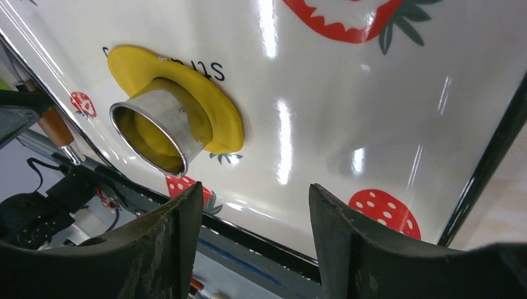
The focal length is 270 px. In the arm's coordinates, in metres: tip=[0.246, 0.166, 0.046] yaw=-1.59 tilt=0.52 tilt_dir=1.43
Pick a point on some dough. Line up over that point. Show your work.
Dough: at (219, 111)
Where the gripper would land: (283, 151)
Gap right in the picture ≈ -0.043 m
Gap up in the picture ≈ 0.018 m
Picture right, in the arm's axes = (cos(yaw), sin(yaw)) = (cos(-1.59), sin(-1.59)) = (-0.019, -1.000)
Picture up, in the arm's axes = (-sin(yaw), cos(yaw)) = (1.000, -0.019)
Move = gap right × picture right + gap up × picture up = -0.043 × (-0.019, -1.000) + 0.018 × (1.000, -0.019) = (0.019, 0.043) m
New position = tip + move = (0.246, 0.166) + (0.019, 0.043) = (0.265, 0.209) m
Length of the move = √(0.019² + 0.043²) = 0.047 m
Lined up before moving (within 0.02 m)? 0.047 ≥ 0.02, so no
